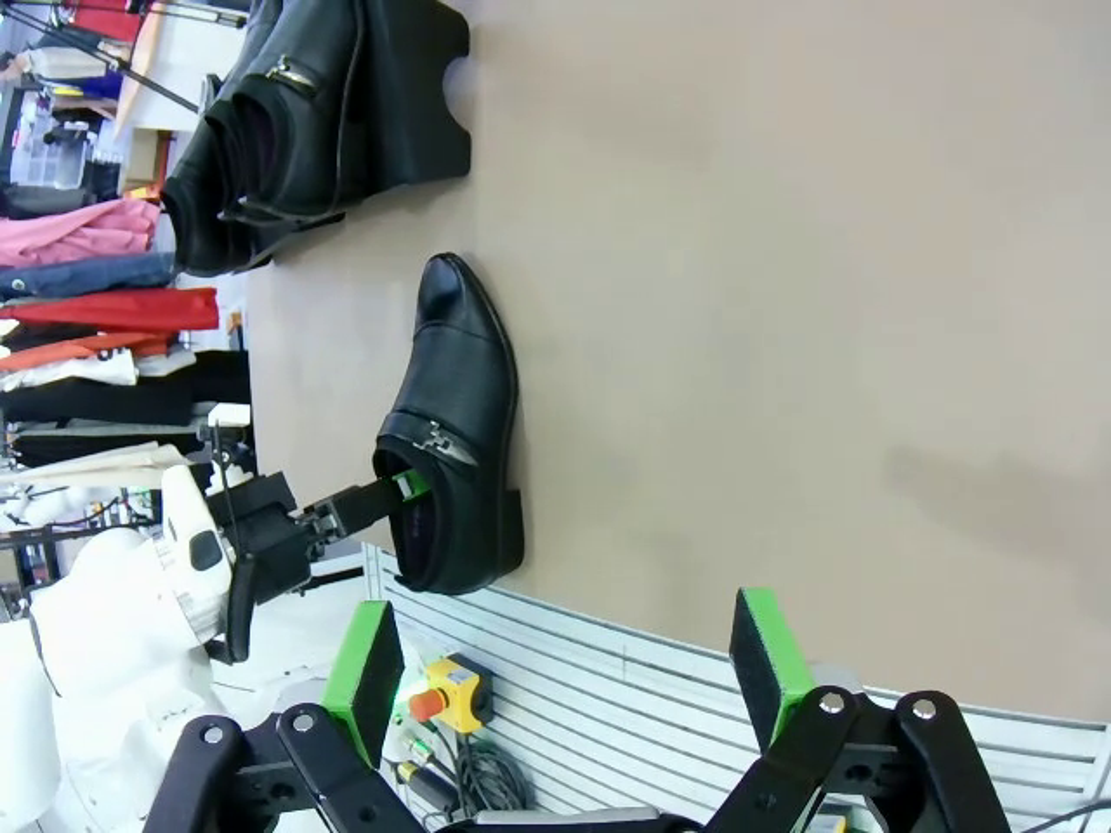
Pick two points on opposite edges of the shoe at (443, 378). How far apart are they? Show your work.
True size ≈ 27.3 cm
Opposite edges: (439, 256), (452, 594)
Apparent size = √((452 − 439)² + (594 − 256)²) = 338 px
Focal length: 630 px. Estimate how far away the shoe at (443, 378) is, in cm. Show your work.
Depth = focal length × true size / apparent size = 630 × 27.3 / 338 = 50.9 cm
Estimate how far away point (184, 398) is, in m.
1.68
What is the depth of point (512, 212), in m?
0.48
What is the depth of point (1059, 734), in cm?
32.9
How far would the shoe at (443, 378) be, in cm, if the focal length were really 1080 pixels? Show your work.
Depth = focal length × true size / apparent size = 1080 × 27.3 / 338 = 87.2 cm
